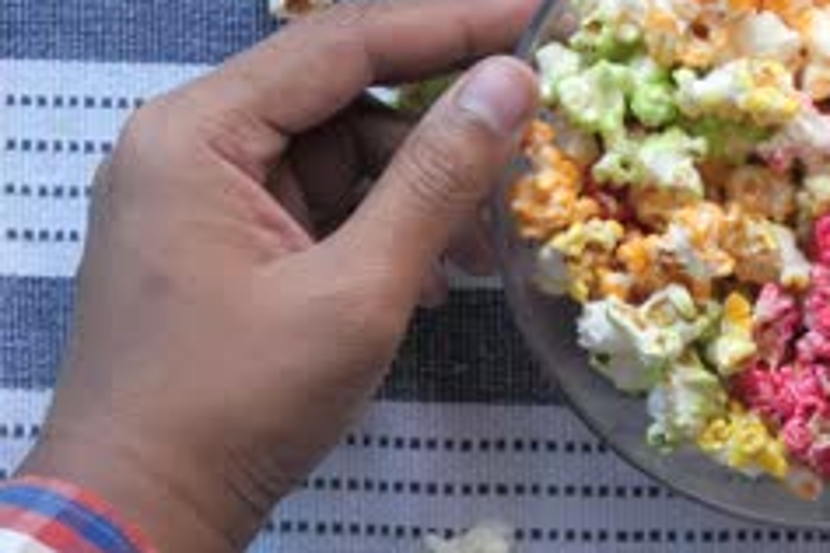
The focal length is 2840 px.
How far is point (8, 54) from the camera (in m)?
0.764
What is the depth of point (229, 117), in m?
0.692
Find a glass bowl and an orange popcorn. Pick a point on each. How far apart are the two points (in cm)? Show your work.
Glass bowl: pixel (558, 313), depth: about 71.2 cm
Orange popcorn: pixel (548, 190), depth: about 68.0 cm
Gap across the image: about 3.1 cm
Depth gap = 71.2 - 68.0 = 3.2 cm
Distance = sqrt(gap across the image^2 + depth gap^2) = sqrt(3.1^2 + 3.2^2) = 4.5 cm
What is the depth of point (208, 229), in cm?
68.0
